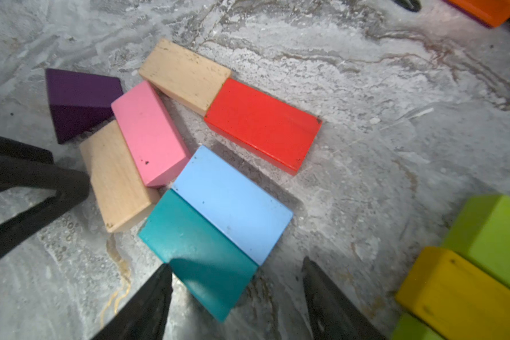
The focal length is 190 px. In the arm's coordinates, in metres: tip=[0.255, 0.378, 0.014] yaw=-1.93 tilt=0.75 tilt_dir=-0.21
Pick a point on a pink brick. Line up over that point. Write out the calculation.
Pink brick: at (160, 154)
Going straight down, the gripper lands at: (240, 274)
Error right in the image ≈ -0.044 m
Error up in the image ≈ 0.057 m
Image right, in the arm's axes = (cos(yaw), sin(yaw)) = (cos(-1.93), sin(-1.93)) = (-0.352, -0.936)
Image up, in the arm's axes = (-sin(yaw), cos(yaw)) = (0.936, -0.352)
Move = error right × image right + error up × image up = -0.044 × (-0.352, -0.936) + 0.057 × (0.936, -0.352) = (0.069, 0.021) m
Goal = tip + move = (0.255, 0.378) + (0.069, 0.021) = (0.324, 0.399) m
Length of the move = √(0.069² + 0.021²) = 0.072 m
Lined up already (within 0.02 m)? 0.072 ≥ 0.02, so no
